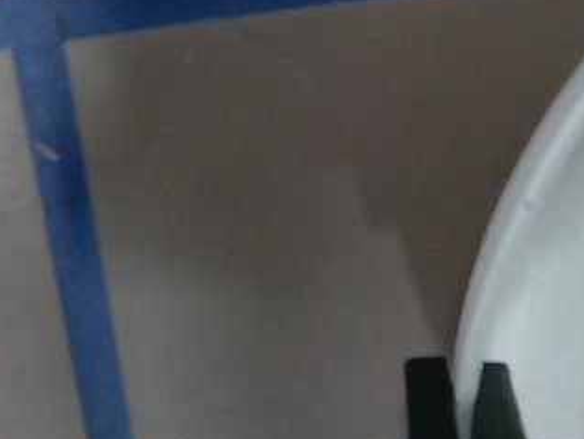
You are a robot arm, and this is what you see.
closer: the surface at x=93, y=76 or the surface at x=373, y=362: surface at x=93, y=76
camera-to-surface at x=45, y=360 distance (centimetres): 19.4
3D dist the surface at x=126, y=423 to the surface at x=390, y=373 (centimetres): 6.2
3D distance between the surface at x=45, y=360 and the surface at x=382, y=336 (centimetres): 7.6
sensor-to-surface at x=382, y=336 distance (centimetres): 20.8
